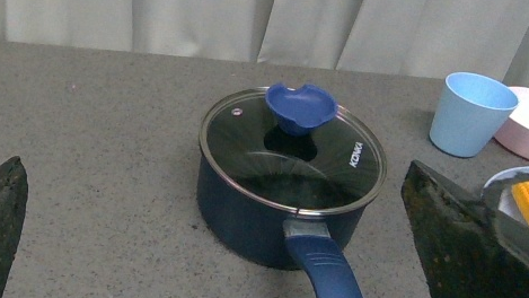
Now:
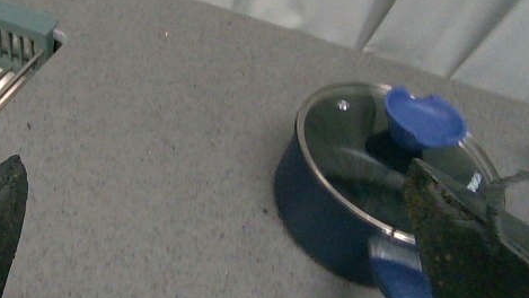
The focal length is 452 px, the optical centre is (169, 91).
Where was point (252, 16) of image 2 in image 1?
[152, 53]
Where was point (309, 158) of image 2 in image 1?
[216, 166]
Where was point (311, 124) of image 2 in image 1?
[214, 135]
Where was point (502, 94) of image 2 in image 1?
[381, 72]
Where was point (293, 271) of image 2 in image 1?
[230, 275]
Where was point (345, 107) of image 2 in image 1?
[239, 114]
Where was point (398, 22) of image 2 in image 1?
[279, 29]
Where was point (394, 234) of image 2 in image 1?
[298, 211]
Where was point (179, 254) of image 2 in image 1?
[120, 289]
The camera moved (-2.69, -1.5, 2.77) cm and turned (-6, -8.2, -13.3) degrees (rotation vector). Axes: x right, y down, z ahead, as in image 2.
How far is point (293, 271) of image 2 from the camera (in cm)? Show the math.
In image 1: (230, 275)
Lens distortion: small
Corrected for the turn = (230, 275) rotated by (6, 8.2, 13.3) degrees = (255, 242)
Shift in x = 255 − 293 = -38 px
Pixels from centre = 255 − 169 = 86 px
Depth = (focal length × move right − pixels from centre × move ahead) / shift = (452 × (-2.69) − 86 × 2.77) / (-38) = (-1215.88 − 238.22) / (-38) = -1454.1 / (-38) = 38.3 cm
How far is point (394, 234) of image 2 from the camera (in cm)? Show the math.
In image 1: (298, 211)
Lens distortion: small
Corrected for the turn = (298, 211) rotated by (6, 8.2, 13.3) degrees = (339, 201)
Shift in x = 339 − 394 = -55 px
Pixels from centre = 339 − 169 = 170 px
Depth = (focal length × move right − pixels from centre × move ahead) / shift = (452 × (-2.69) − 170 × 2.77) / (-55) = (-1215.88 − 470.9) / (-55) = -1686.78 / (-55) = 30.7 cm
